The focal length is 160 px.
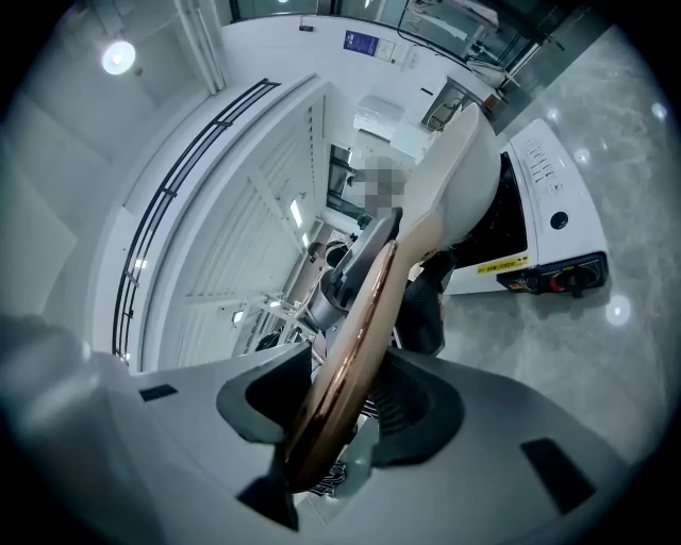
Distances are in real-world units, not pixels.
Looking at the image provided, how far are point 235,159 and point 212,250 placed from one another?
1126 mm

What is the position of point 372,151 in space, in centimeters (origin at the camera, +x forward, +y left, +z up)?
(219.8, -48.5, 183.7)

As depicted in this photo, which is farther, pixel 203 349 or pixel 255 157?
pixel 203 349

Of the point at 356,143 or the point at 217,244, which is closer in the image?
the point at 217,244

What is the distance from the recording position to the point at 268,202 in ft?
7.970

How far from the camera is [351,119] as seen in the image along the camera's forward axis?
2.074 meters

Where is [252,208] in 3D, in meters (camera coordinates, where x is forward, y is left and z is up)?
(2.166, 1.343, 0.906)

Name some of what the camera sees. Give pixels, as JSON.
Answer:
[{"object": "handle", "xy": [350, 350]}, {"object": "pan", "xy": [459, 171]}]

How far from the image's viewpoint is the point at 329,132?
2458mm

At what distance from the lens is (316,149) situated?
115.40 inches

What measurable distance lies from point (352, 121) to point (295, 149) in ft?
3.552

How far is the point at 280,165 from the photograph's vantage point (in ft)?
7.464

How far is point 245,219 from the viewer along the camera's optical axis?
83.80 inches

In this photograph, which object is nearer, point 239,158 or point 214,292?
point 239,158

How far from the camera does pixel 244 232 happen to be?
2243mm

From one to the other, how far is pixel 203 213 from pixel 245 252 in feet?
4.697

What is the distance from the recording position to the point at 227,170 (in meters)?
1.231

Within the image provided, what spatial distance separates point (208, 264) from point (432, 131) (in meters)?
3.289
